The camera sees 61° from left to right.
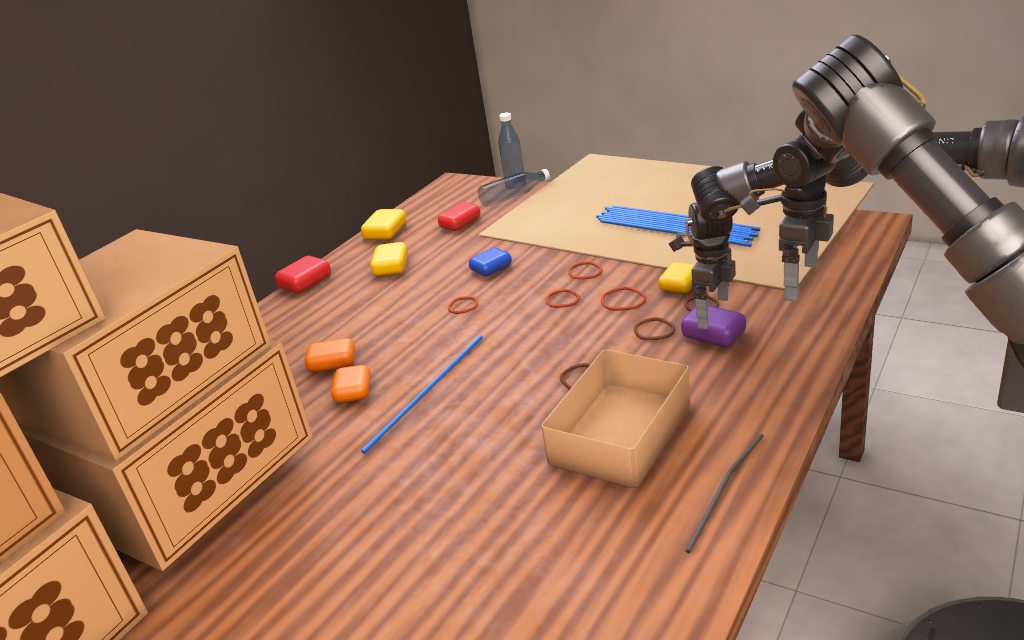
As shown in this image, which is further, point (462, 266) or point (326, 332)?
point (462, 266)

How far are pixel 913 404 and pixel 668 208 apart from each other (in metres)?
1.033

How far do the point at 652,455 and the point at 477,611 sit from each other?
16.49 inches

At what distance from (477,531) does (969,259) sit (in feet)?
2.837

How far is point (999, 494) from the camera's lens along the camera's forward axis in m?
2.351

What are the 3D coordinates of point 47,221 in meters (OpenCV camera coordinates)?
(-0.639, -0.136, 1.205)

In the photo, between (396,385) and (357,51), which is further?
(357,51)

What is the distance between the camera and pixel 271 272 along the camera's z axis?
10.822 ft

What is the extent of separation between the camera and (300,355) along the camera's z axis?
6.718ft

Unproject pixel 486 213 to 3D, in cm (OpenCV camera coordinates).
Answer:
(-7.6, -31.6, 259.4)

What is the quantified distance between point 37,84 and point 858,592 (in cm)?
256.2

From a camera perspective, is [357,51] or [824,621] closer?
[824,621]

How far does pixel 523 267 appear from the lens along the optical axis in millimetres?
2265

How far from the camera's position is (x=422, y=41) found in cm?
384.1

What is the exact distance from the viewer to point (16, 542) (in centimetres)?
122.6

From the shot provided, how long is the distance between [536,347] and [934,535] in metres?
1.199

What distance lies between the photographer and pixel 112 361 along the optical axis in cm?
130.3

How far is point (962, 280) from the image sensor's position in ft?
10.734

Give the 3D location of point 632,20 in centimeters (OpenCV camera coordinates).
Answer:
(51.0, -126.8, 370.5)

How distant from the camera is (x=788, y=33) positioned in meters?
3.406

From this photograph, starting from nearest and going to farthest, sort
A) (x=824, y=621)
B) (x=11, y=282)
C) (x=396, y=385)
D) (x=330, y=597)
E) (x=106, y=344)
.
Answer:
(x=11, y=282), (x=106, y=344), (x=330, y=597), (x=396, y=385), (x=824, y=621)

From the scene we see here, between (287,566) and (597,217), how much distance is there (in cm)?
133.8

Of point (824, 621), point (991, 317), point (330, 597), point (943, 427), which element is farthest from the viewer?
point (943, 427)
